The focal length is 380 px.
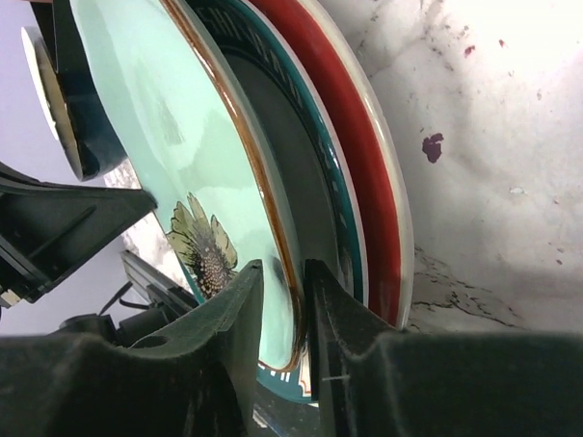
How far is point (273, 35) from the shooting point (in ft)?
0.38

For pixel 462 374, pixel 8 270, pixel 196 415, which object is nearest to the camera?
pixel 462 374

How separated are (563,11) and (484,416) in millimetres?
97

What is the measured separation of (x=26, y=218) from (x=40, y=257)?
2.5cm

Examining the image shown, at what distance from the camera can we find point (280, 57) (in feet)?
0.39

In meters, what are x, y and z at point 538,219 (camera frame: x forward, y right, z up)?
(0.102, 0.068, 0.000)

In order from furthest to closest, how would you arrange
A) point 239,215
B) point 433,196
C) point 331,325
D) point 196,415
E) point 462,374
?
point 239,215
point 433,196
point 331,325
point 196,415
point 462,374

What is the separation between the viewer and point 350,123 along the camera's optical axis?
113mm

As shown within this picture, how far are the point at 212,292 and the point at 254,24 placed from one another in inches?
6.79

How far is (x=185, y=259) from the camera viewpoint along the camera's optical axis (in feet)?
0.86

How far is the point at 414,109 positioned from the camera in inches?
4.86

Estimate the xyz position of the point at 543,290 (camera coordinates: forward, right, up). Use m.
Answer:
(0.106, 0.073, -0.021)

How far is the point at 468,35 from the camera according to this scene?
0.10 meters

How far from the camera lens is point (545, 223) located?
0.10 metres

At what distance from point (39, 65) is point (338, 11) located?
1.099ft

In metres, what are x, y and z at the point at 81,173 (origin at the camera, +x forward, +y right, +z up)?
(0.332, -0.183, 0.039)

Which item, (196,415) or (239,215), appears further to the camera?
(239,215)

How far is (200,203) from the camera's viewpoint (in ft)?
0.73

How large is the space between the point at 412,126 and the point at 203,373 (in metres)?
0.10

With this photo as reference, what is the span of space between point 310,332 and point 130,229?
52.9cm

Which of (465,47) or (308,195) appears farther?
(308,195)

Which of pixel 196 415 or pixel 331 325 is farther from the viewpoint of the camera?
pixel 331 325

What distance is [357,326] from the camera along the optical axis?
82mm
